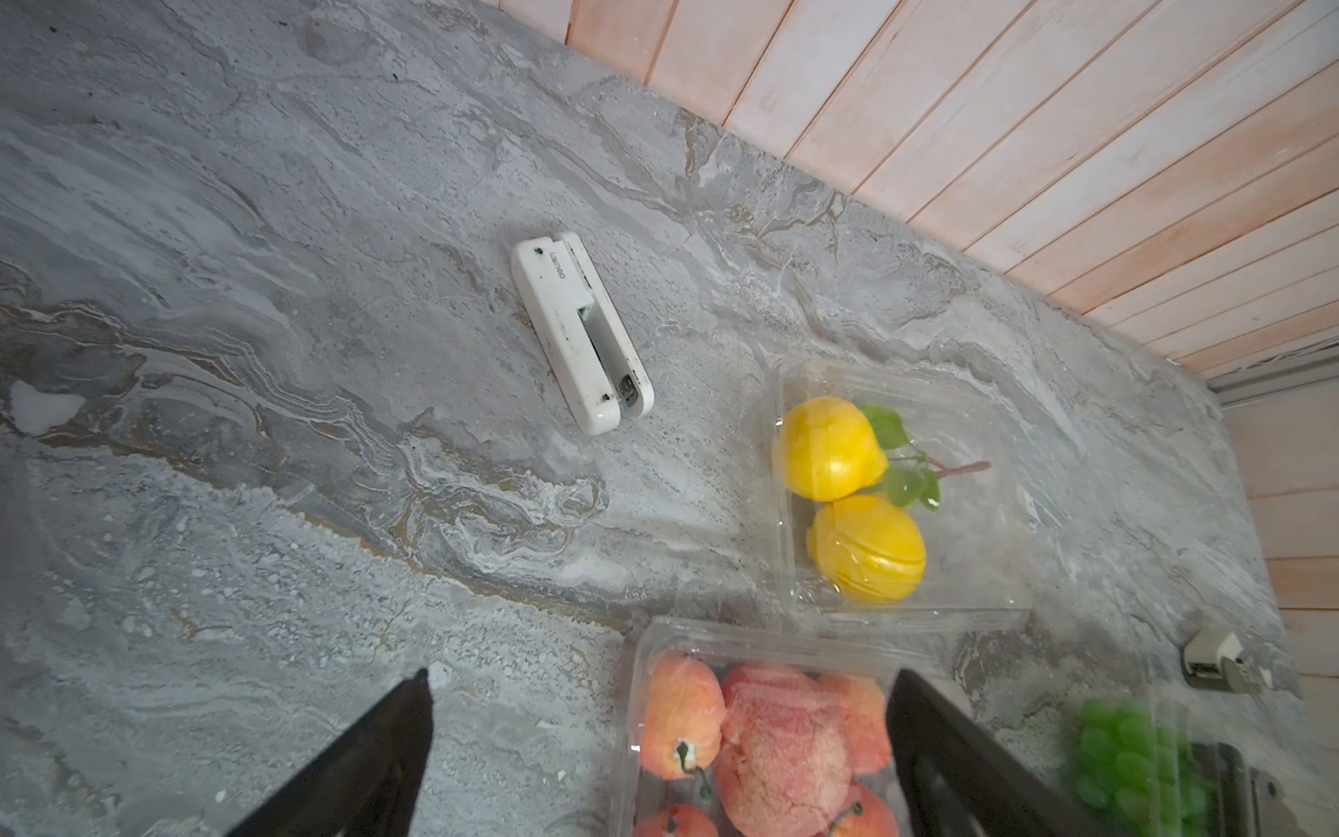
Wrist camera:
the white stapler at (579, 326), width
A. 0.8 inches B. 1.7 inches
B. 1.7 inches
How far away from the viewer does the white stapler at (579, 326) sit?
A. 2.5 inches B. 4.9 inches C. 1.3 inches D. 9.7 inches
D. 9.7 inches
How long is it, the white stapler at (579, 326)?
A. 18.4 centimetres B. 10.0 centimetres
B. 10.0 centimetres
